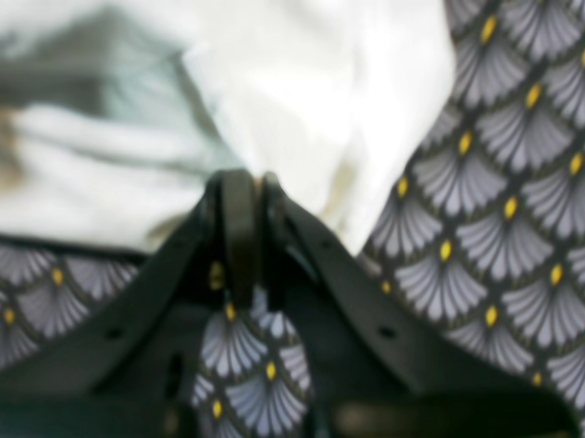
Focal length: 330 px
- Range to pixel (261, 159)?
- The camera is 117mm from pixel (261, 159).
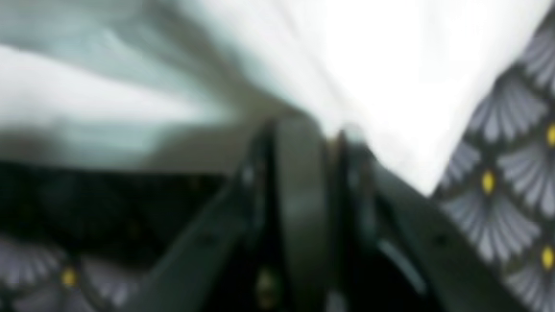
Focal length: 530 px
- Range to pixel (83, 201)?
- The camera is 186mm from pixel (83, 201).
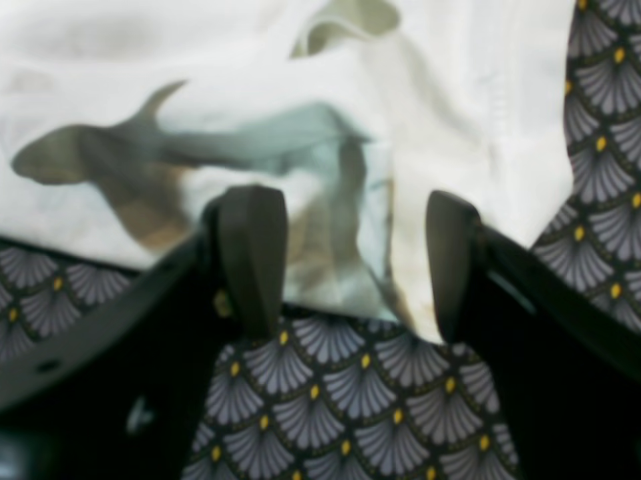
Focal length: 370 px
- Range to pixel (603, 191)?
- The camera is 149mm from pixel (603, 191).
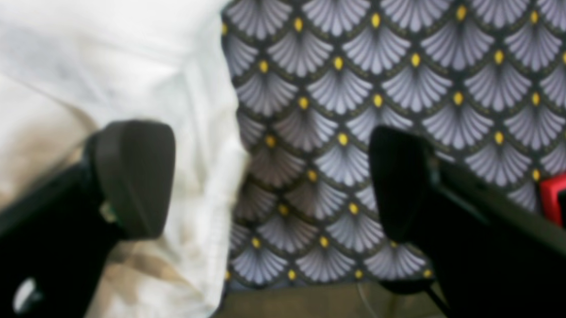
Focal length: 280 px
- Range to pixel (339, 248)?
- The camera is 165mm from pixel (339, 248).
